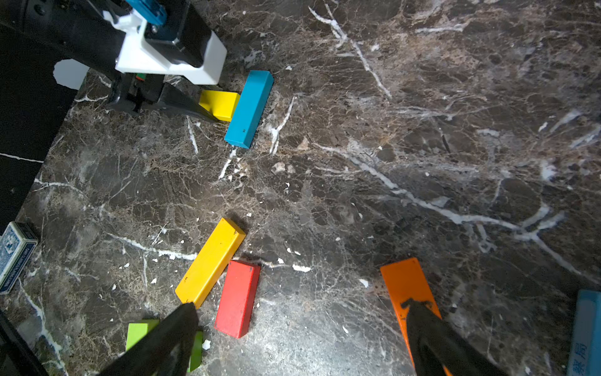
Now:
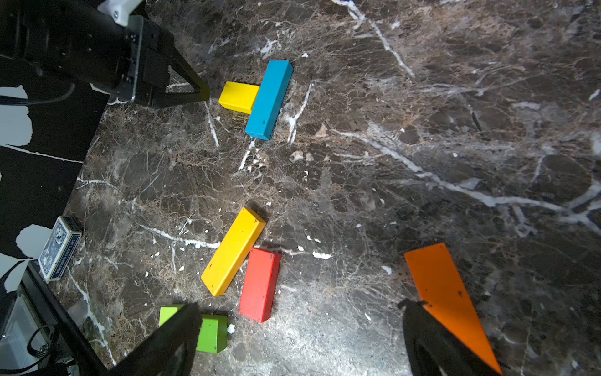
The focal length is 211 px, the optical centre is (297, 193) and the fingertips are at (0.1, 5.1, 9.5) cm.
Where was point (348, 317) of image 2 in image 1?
[326, 330]
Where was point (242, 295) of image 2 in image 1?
[219, 309]
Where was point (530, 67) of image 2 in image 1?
[491, 98]
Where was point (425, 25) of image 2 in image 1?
[402, 50]
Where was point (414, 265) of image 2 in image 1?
[390, 278]
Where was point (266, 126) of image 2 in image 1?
[246, 135]
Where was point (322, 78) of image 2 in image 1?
[305, 92]
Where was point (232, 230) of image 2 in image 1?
[211, 241]
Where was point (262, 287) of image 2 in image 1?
[241, 300]
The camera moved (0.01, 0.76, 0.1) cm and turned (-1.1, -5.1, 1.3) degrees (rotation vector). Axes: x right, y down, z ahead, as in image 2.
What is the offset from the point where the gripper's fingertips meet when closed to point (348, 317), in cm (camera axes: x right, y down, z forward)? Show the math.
Same point in image 1: (326, 330)
Lens distortion: small
Corrected for the turn = (326, 330) rotated by (1.1, 5.1, -1.3) degrees = (348, 326)
Parallax in y = 326 - 317 = 9 px, too small to triangulate
Depth: about 18.2 cm
Right of the camera: about 4.4 cm
Down from the camera: about 10.0 cm
Offset = (right, down, depth) - fingertips = (4.4, 10.0, 18.2) - (0.1, 5.1, 9.5) = (4.3, 4.9, 8.7) cm
Between the fingers? no
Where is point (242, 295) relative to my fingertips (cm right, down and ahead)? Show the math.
Same point in image 1: (219, 309)
Lens distortion: small
Corrected for the turn = (219, 309) rotated by (1.1, 5.1, -1.3) degrees = (243, 302)
Parallax in y = 302 - 295 = 7 px, too small to triangulate
Depth: about 21.2 cm
Right of the camera: about -5.5 cm
Down from the camera: about 9.6 cm
Offset = (right, down, depth) - fingertips = (-5.5, 9.6, 21.2) - (0.1, 5.1, 9.5) = (-5.6, 4.5, 11.7) cm
Between the fingers? no
